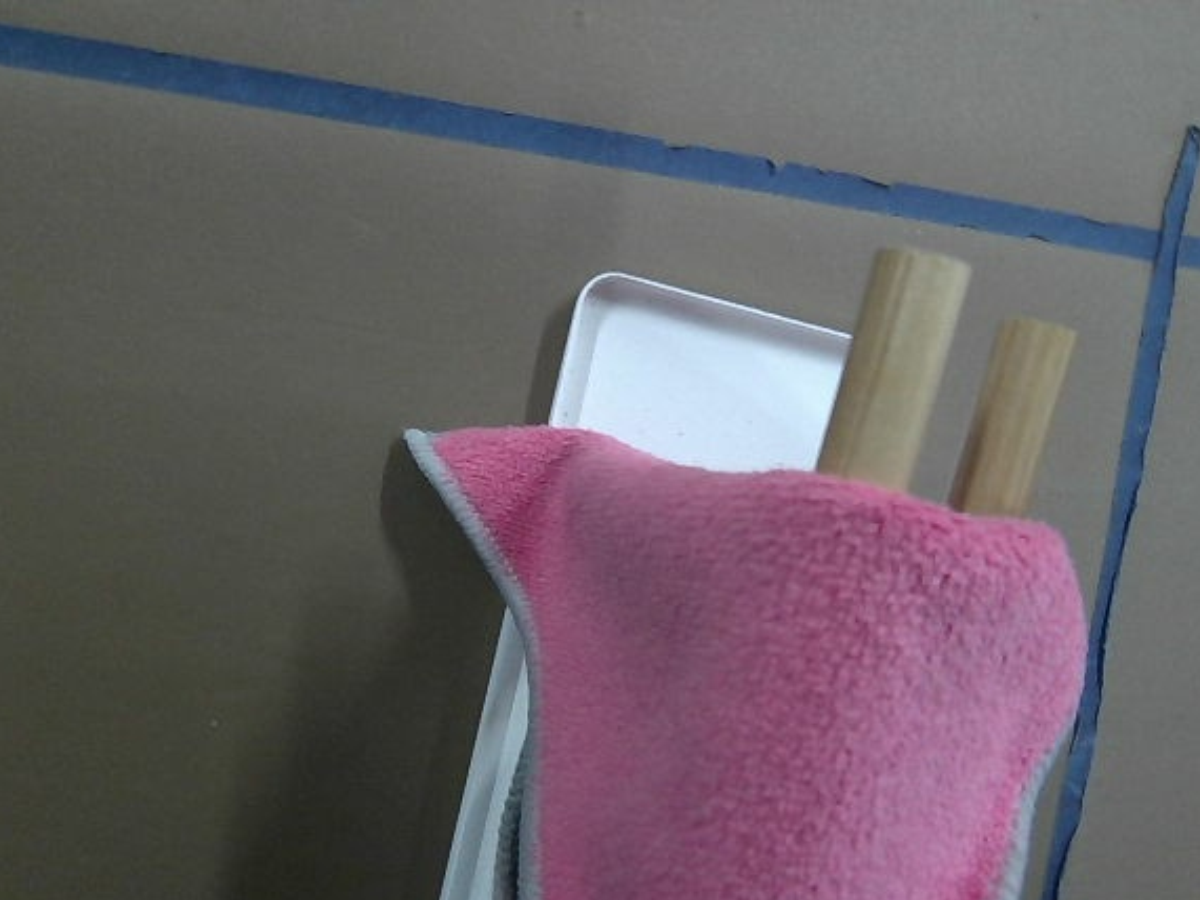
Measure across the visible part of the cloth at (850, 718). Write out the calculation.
True size ≈ 10.2 cm
Edges: (530, 718), (1070, 718)
Size in pixels = 1070 - 530 = 540 px
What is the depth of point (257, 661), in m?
0.276
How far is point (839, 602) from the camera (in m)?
0.150
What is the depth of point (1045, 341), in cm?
18.7
